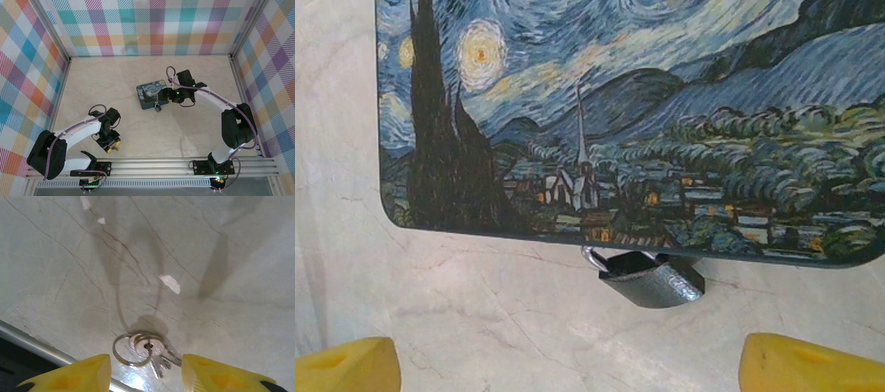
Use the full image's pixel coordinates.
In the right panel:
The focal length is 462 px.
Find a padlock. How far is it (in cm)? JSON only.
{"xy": [658, 281], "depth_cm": 17.2}
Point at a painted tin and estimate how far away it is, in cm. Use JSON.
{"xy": [637, 68], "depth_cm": 11.8}
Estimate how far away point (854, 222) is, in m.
0.091
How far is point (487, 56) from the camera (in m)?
0.148
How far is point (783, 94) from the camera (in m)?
0.098
